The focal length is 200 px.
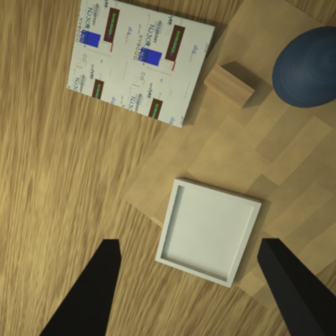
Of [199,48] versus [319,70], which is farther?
[199,48]

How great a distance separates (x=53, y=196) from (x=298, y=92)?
0.369 metres

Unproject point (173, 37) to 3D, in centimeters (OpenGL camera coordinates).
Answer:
(0.6, 15.4, -23.4)

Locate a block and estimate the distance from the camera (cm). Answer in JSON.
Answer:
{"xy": [228, 86], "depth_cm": 22.8}

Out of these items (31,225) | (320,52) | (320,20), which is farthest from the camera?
(31,225)

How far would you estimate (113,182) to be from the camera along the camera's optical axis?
30.6cm

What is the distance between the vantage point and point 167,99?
25.0 cm

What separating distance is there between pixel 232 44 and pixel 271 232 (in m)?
0.240

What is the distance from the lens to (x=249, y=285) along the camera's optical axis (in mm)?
289

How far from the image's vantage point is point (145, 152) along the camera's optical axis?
284mm

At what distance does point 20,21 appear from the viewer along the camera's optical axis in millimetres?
288

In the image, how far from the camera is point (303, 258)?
0.264m

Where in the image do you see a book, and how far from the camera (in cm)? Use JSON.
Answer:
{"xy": [139, 58], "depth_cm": 24.8}

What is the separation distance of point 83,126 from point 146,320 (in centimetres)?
34.2

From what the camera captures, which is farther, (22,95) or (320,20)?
(22,95)

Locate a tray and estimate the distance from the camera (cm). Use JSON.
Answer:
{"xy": [206, 231], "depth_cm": 28.4}

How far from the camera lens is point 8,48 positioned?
0.988 feet

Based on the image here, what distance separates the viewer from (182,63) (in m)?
0.238

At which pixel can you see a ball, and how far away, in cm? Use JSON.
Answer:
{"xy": [317, 66], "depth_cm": 16.4}

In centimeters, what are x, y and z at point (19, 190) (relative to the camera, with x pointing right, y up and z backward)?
(-26.4, -3.9, -35.3)

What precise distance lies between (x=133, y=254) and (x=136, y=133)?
0.638ft
